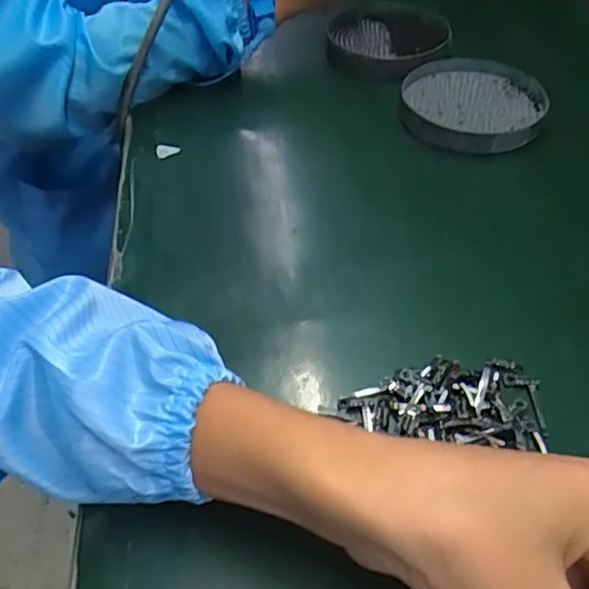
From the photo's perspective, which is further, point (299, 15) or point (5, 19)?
point (299, 15)

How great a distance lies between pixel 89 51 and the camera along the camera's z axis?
49.2 cm

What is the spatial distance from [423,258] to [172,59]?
29.0 centimetres

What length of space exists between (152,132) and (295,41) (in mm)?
187

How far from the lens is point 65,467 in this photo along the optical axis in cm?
26.3

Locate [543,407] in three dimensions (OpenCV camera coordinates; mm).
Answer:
(128, 58, 309)

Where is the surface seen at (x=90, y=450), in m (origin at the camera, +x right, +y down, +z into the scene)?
(-0.080, 0.061, 0.231)

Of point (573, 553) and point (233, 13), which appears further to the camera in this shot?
point (233, 13)

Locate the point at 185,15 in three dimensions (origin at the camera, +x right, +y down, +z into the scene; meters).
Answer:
(-0.092, -0.235, 0.508)

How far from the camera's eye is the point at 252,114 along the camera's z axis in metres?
0.559

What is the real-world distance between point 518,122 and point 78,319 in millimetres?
376

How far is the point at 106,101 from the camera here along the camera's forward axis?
51.9 cm

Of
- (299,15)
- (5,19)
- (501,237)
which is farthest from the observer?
(299,15)

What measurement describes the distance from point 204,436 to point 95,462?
0.046 m

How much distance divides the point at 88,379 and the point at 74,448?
2.9cm

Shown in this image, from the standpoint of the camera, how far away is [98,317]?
0.881 ft

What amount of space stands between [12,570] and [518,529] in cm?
105.3

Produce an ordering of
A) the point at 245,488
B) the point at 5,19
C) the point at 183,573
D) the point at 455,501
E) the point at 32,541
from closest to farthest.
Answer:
the point at 455,501
the point at 245,488
the point at 183,573
the point at 5,19
the point at 32,541

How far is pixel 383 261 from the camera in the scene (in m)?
0.398

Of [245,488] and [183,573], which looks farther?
[183,573]

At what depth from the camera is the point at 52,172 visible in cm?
68.2

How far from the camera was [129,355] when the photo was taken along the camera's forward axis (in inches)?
9.43

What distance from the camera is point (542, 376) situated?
32.2 centimetres
